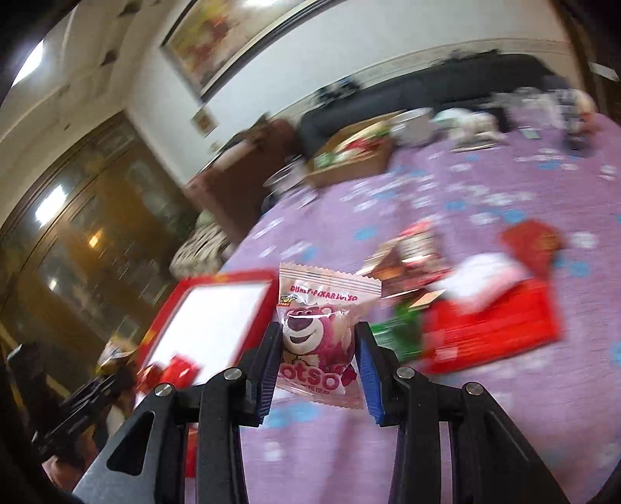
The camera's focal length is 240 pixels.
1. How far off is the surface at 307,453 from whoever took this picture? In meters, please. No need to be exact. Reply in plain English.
Seen from the camera, the surface at 307,453 lies at a depth of 0.14m.
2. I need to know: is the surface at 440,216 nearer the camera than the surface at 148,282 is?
Yes
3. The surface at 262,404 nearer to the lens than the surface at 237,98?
Yes
